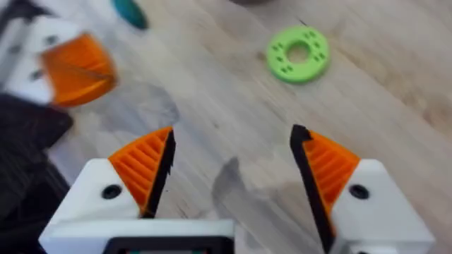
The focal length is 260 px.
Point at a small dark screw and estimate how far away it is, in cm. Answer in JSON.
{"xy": [358, 190], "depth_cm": 12.6}
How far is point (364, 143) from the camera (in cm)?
35.9
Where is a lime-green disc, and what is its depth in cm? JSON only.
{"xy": [294, 73], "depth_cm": 37.4}
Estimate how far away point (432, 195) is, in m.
0.333
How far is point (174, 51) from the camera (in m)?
0.435
